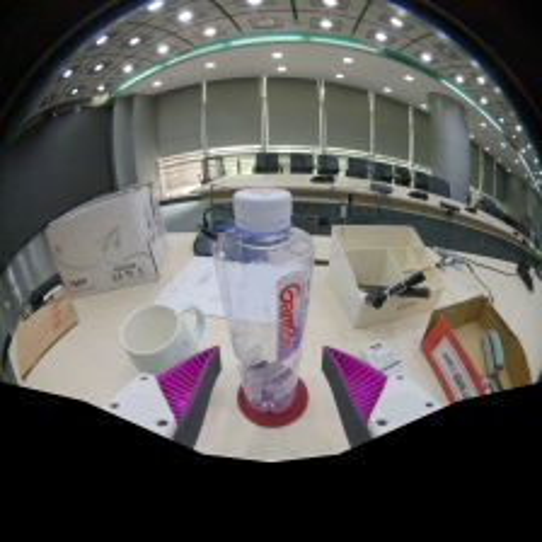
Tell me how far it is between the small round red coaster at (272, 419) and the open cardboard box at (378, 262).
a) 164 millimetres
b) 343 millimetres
b)
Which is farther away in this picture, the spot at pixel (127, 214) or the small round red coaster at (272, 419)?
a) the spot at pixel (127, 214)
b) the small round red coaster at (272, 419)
a)
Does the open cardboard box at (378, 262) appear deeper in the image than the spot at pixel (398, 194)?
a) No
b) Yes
a)
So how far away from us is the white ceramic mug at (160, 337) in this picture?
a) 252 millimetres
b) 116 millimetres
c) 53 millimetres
a)
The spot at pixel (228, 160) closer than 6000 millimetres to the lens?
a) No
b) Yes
b)
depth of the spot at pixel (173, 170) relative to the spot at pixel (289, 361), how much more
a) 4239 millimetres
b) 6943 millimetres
a)
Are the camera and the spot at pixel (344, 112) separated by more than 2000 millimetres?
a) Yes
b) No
a)
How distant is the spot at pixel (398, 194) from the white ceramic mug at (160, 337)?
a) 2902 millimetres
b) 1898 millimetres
b)
